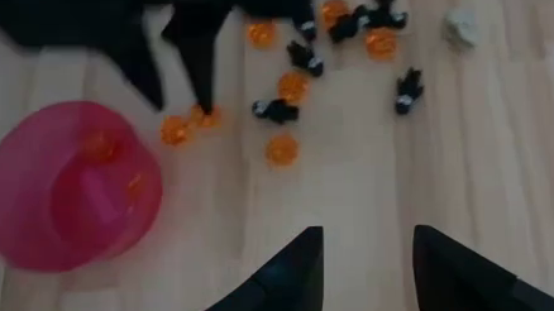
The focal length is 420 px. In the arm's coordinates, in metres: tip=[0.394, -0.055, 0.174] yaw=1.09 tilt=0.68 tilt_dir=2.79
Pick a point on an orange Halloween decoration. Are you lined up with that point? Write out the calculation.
Orange Halloween decoration: pixel (380, 39)
Spot straight below the gripper: (368, 283)
Error right in the image ≈ 0.013 m
Error up in the image ≈ 0.180 m
Image right, in the arm's axes = (cos(yaw), sin(yaw)) = (cos(1.09), sin(1.09)) = (0.462, 0.887)
Image up, in the arm's axes = (-sin(yaw), cos(yaw)) = (-0.887, 0.462)
Move = error right × image right + error up × image up = 0.013 × (0.462, 0.887) + 0.180 × (-0.887, 0.462) = (-0.154, 0.095) m
Target = tip + move = (0.394, -0.055) + (-0.154, 0.095) = (0.240, 0.040) m
Length of the move = √((-0.154)² + 0.095²) = 0.181 m
Lined up (within 0.02 m)? 0.181 ≥ 0.02, so no
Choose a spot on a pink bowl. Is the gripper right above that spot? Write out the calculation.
Pink bowl: pixel (71, 191)
Spot straight below the gripper: (368, 283)
Error right in the image ≈ -0.226 m
Error up in the image ≈ 0.068 m
Image right, in the arm's axes = (cos(yaw), sin(yaw)) = (cos(1.09), sin(1.09)) = (0.462, 0.887)
Image up, in the arm's axes = (-sin(yaw), cos(yaw)) = (-0.887, 0.462)
Move = error right × image right + error up × image up = -0.226 × (0.462, 0.887) + 0.068 × (-0.887, 0.462) = (-0.165, -0.169) m
Target = tip + move = (0.394, -0.055) + (-0.165, -0.169) = (0.229, -0.224) m
Length of the move = √((-0.165)² + (-0.169)²) = 0.236 m
Lined up (within 0.02 m)? 0.236 ≥ 0.02, so no
